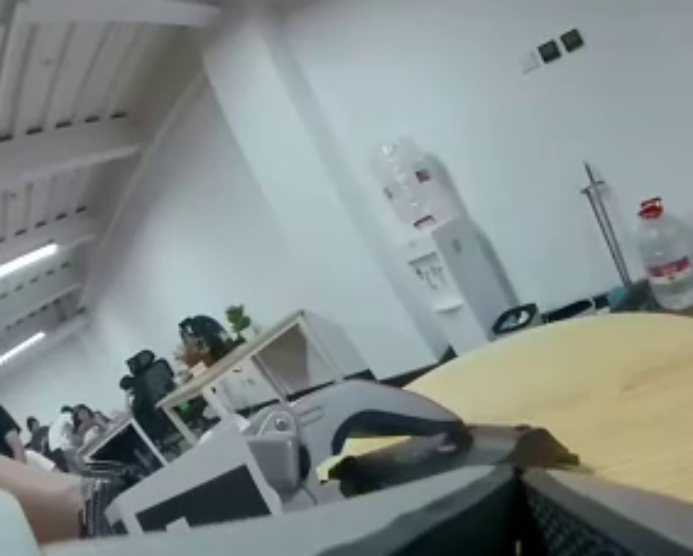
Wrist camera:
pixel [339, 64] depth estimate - 193.0 cm
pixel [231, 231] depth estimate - 296.7 cm
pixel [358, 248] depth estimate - 204.2 cm
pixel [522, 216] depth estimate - 164.1 cm
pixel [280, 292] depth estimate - 292.7 cm
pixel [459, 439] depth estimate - 22.0 cm
